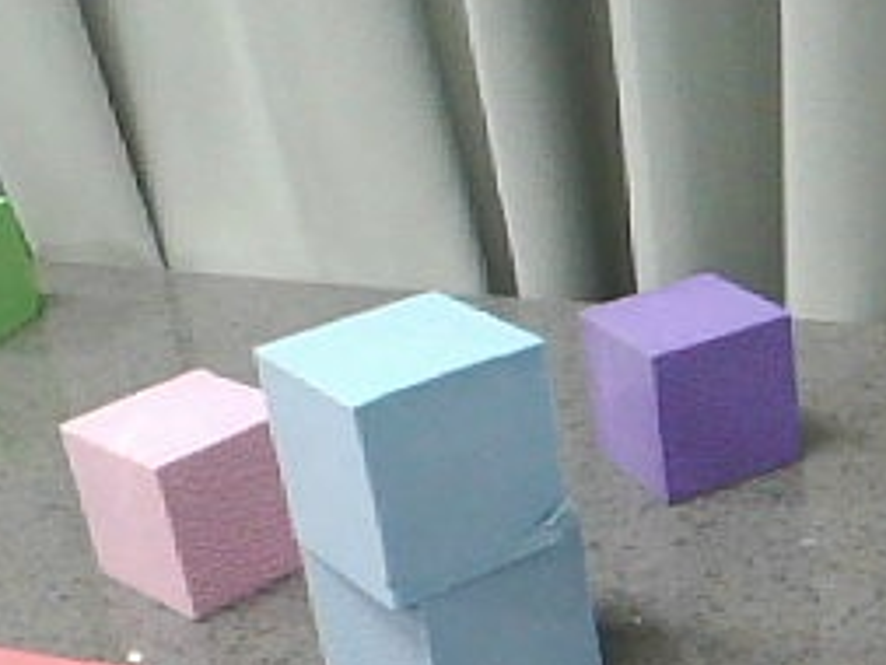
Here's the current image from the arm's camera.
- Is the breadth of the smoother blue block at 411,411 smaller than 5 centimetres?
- Nope.
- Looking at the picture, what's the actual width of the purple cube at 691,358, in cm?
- About 7.9 centimetres.
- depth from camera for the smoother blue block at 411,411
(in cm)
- About 44.9 centimetres.
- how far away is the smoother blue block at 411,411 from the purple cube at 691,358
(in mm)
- About 187 millimetres.
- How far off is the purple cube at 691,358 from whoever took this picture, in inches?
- About 24.2 inches.
